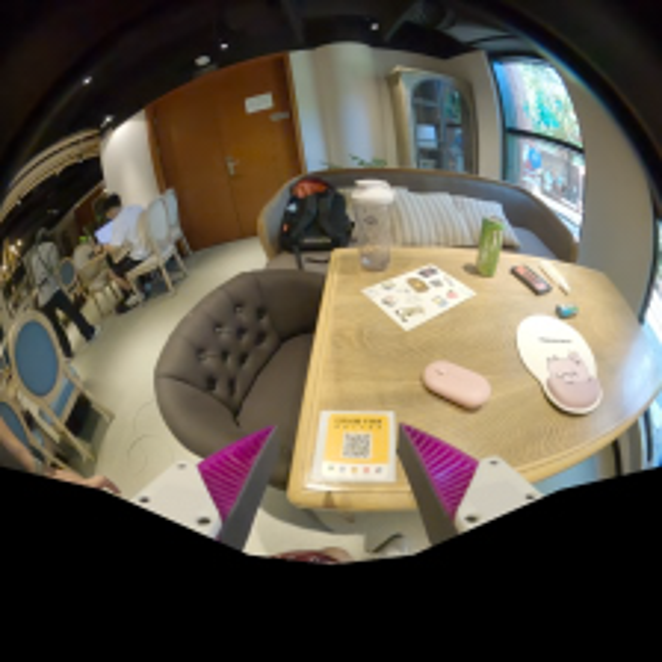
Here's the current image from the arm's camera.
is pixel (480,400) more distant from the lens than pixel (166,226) no
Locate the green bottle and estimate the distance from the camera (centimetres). (489,246), 50.9cm
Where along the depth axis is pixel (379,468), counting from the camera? approximately 27.8cm
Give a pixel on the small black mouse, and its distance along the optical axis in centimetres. small black mouse not found
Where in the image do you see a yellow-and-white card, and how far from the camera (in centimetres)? (356,444), 30.6cm
